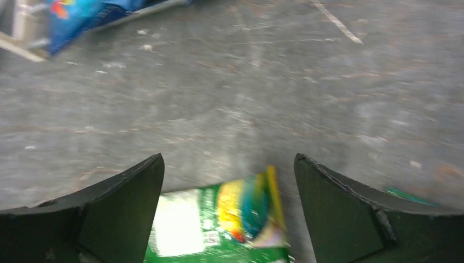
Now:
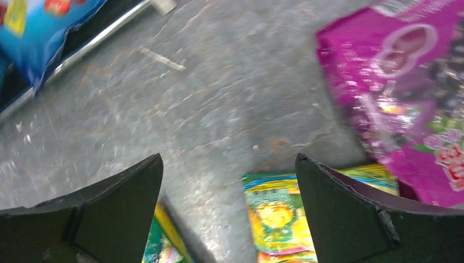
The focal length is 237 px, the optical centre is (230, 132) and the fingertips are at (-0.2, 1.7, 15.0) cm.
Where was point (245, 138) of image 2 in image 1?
[405, 148]
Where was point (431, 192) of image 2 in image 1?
out of view
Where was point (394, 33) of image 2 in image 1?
out of view
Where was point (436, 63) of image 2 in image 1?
out of view
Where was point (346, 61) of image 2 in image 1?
out of view
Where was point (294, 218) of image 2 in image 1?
out of view
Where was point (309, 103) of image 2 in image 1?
out of view
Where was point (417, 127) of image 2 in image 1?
out of view
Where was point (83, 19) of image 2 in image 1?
out of view
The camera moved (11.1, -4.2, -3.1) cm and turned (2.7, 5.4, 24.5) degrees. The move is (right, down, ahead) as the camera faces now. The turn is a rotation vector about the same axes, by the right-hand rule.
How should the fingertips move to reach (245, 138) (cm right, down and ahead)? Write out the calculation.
In image 1: (405, 148)
Lens distortion: small
With the camera's turn undone = (405, 148) rotated by (-2.7, -5.4, -24.5) degrees = (367, 93)
Parallax in x = 367 − 245 = 122 px
Pixels from centre = 367 − 230 = 137 px
Depth = (focal length × move right − pixels from centre × move ahead) / parallax = (237 × 11.1 − 137 × (-3.1)) / 122 = (2630.7 − (-424.7)) / 122 = 3055.4 / 122 = 25.0 cm
Right of the camera = (x − centre x) × depth / focal length = (245 − 230) × 25.0 / 237 = 1.6 cm
Down from the camera = (y − centre y) × depth / focal length = (138 − 132) × 25.0 / 237 = 0.6 cm
Offset = (right, down, depth) − fingertips = (1.6, 0.6, 25.0) − (-0.2, 1.7, 15.0) = (1.8, -1.1, 10.0) cm
Is that point where the fingertips would close? no
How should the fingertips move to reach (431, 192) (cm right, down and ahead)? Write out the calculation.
In image 1: out of view, so can't triangulate
Estimated depth ≈ 16.5 cm
Right of the camera = (x − centre x) × depth / focal length = (431 − 230) × 16.5 / 237 = 14.0 cm
Down from the camera = (y − centre y) × depth / focal length = (192 − 132) × 16.5 / 237 = 4.2 cm
Offset = (right, down, depth) − fingertips = (14.0, 4.2, 16.5) − (-0.2, 1.7, 15.0) = (14.2, 2.5, 1.5) cm
Is that point where the fingertips would close? no
